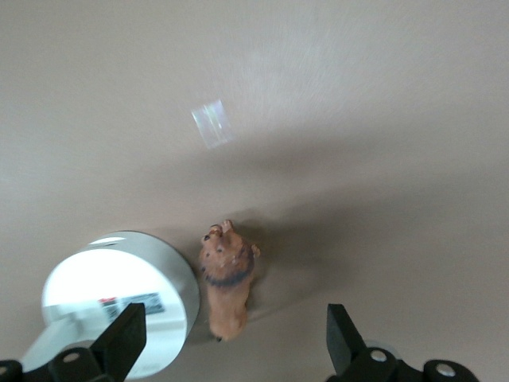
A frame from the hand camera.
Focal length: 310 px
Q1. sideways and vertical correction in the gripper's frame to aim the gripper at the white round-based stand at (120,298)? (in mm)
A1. 99 mm to the left, 28 mm down

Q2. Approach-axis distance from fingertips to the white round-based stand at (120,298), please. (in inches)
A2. 3.1 in

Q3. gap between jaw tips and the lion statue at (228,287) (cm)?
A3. 2.5 cm

